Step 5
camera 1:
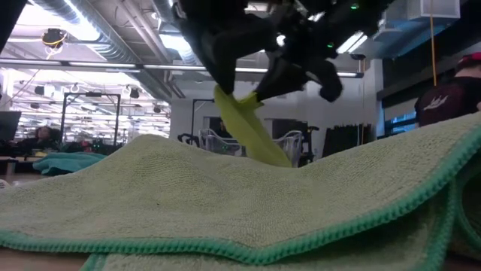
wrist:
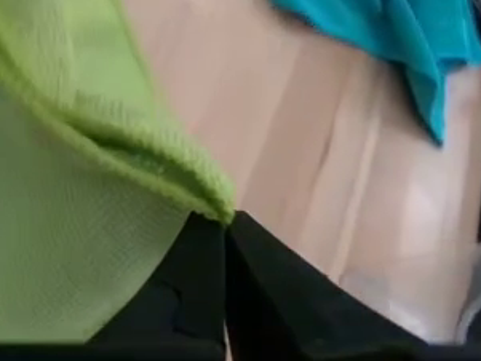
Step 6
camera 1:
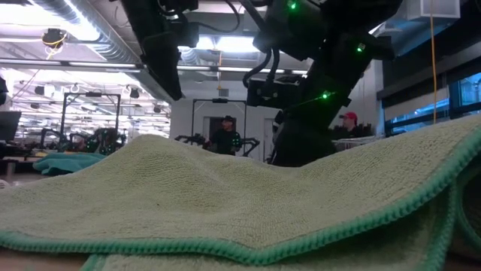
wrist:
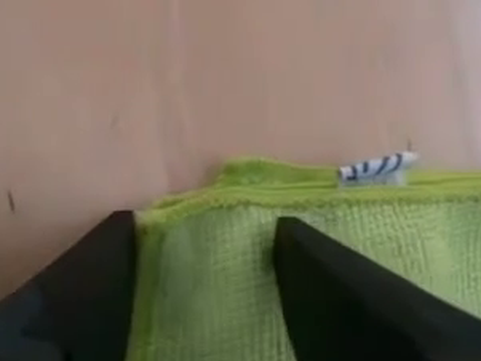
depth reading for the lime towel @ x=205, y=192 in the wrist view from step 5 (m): 0.101
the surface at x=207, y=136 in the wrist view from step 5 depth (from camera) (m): 0.291
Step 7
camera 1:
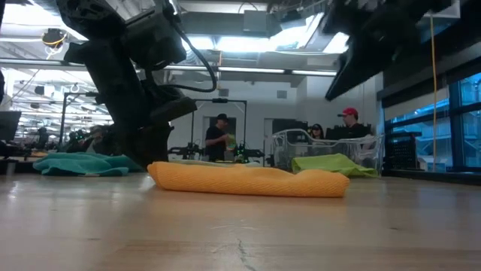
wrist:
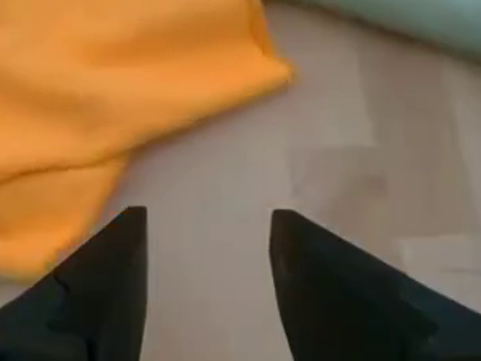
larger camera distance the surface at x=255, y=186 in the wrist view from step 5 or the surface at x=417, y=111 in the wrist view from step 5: surface at x=417, y=111 in the wrist view from step 5
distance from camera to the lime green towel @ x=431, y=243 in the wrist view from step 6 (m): 0.131
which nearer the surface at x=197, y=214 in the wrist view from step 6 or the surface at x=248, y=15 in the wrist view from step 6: surface at x=197, y=214 in the wrist view from step 6
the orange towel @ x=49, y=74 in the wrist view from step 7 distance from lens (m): 0.233
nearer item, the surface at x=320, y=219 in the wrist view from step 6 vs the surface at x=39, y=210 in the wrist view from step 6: surface at x=39, y=210 in the wrist view from step 6
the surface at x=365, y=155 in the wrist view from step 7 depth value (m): 0.281
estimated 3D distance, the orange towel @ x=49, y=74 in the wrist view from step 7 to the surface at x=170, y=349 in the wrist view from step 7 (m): 0.136
